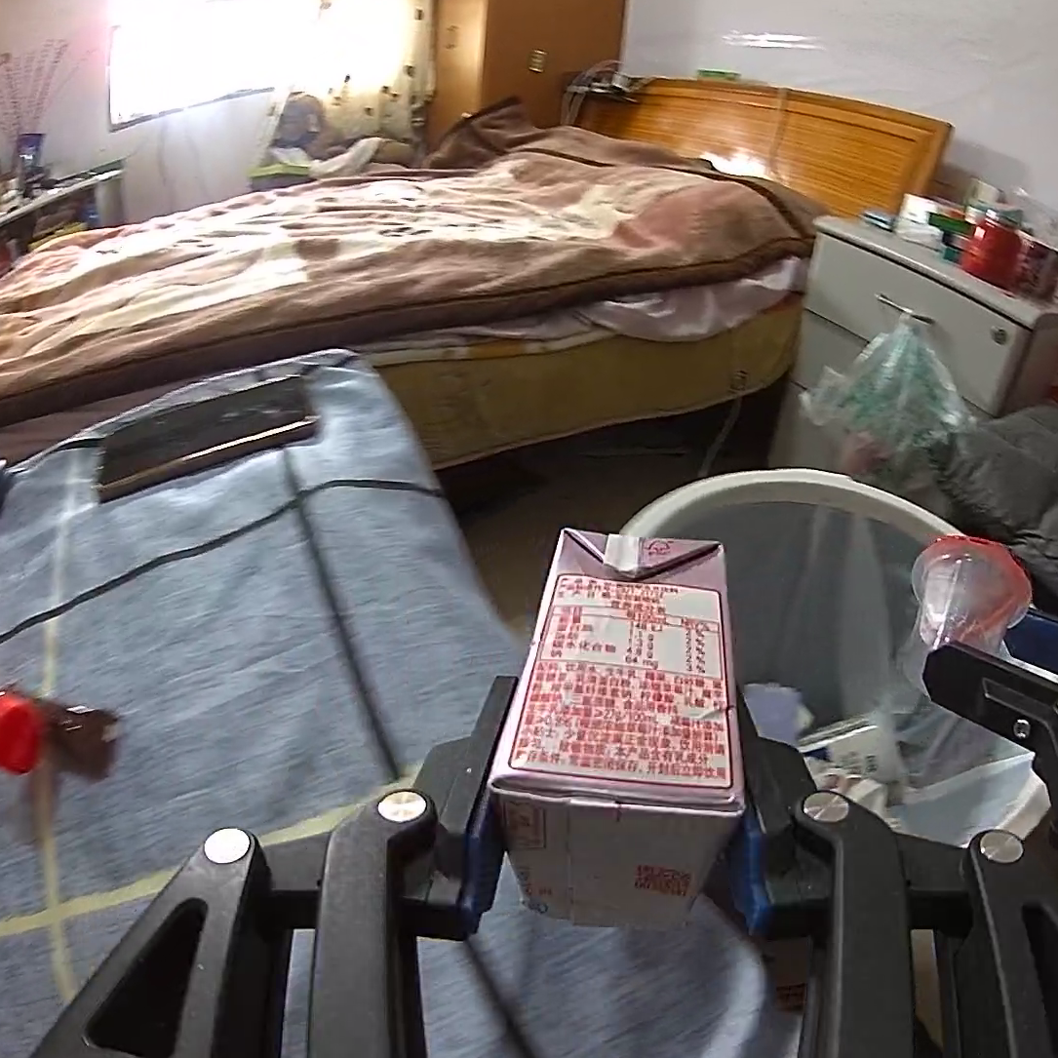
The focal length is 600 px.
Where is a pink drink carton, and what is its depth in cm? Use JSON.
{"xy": [616, 779], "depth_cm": 7.9}
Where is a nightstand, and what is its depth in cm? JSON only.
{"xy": [1000, 343], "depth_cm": 64.6}
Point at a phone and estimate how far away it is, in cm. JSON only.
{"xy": [182, 441], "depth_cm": 30.7}
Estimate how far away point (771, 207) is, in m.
0.954
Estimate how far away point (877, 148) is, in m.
1.006
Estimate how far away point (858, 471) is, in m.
0.851
